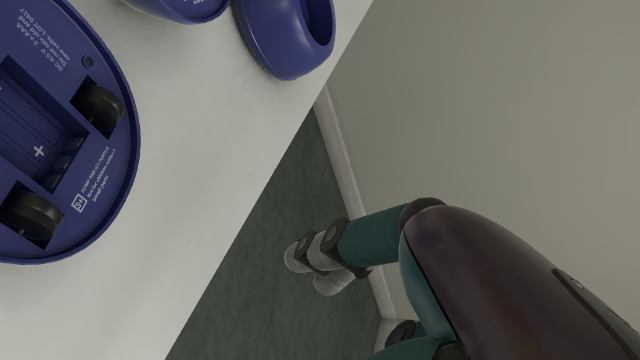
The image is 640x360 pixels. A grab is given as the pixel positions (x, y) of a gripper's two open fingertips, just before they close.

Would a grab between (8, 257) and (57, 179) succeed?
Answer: Yes

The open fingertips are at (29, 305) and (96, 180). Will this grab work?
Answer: No

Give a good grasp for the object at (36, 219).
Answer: [[6, 253], [55, 180]]

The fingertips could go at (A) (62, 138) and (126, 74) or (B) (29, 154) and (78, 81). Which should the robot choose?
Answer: A

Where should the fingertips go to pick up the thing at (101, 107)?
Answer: [[83, 136], [116, 82]]

